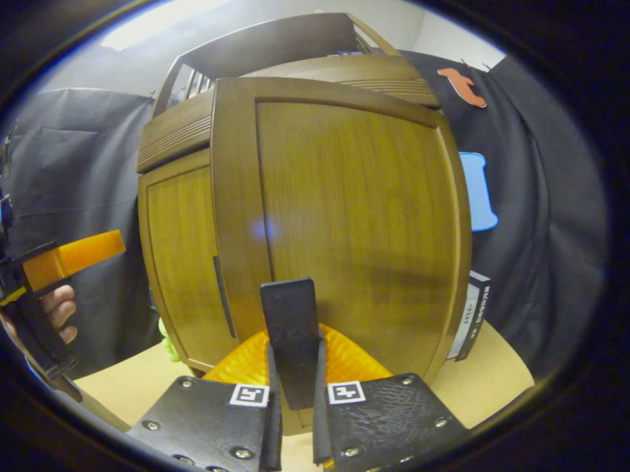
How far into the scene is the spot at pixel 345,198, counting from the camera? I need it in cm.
17.3 cm
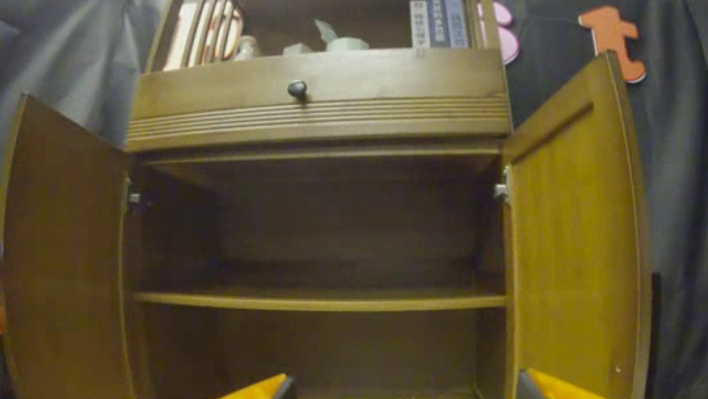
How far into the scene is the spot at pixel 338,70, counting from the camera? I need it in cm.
55.4 cm
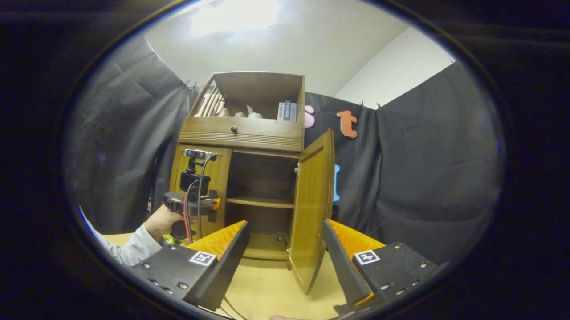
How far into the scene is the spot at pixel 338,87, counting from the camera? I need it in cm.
216.6 cm
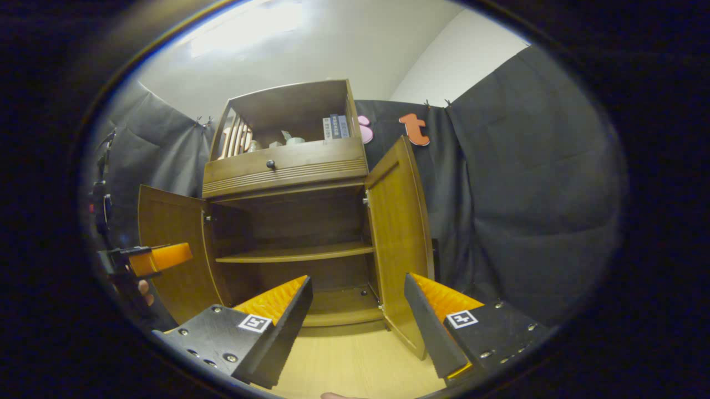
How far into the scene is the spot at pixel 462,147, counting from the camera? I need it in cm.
97.3 cm
